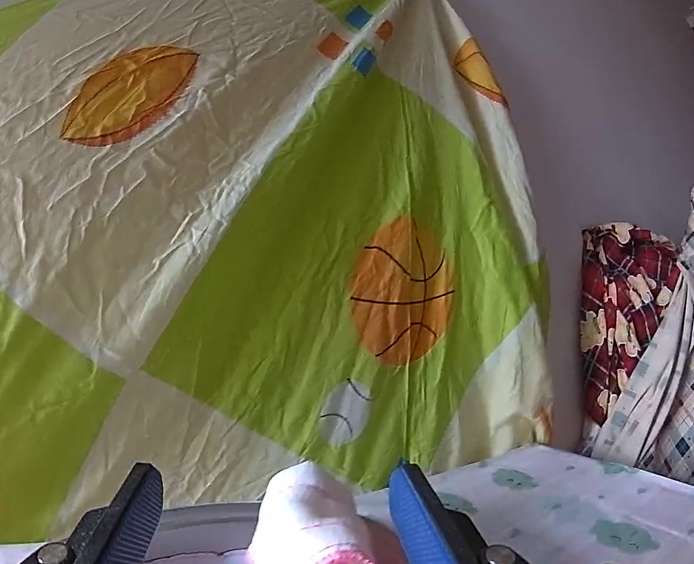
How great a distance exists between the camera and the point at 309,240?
0.445m

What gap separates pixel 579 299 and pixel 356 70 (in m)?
0.477

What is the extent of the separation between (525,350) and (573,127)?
1.563 ft

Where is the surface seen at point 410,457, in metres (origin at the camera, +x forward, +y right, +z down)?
(0.458, 0.080, 0.202)

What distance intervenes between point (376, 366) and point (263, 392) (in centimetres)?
12.6

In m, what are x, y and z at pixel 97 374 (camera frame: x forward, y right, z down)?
(0.330, -0.229, 0.079)

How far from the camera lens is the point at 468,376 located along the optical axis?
1.614 ft

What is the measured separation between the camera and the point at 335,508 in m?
0.223

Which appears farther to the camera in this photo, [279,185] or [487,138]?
[487,138]

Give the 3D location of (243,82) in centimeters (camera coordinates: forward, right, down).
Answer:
(41.9, -10.3, -22.5)

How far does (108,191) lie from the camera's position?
1.143ft

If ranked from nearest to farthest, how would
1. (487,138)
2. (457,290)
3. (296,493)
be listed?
(296,493) < (457,290) < (487,138)

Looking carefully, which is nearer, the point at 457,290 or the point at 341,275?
the point at 341,275

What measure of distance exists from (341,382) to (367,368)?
32mm

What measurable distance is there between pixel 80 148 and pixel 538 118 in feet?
2.192

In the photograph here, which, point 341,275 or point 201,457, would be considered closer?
point 201,457

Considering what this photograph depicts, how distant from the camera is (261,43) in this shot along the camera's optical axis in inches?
17.15

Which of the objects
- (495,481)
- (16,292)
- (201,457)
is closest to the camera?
(16,292)

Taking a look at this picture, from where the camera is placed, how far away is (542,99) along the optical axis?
64.6 centimetres

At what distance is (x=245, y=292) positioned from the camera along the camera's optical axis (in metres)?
0.406

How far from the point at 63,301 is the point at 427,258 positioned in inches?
15.44

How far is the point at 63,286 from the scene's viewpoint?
0.321 meters

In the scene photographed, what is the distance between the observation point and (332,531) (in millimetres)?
188
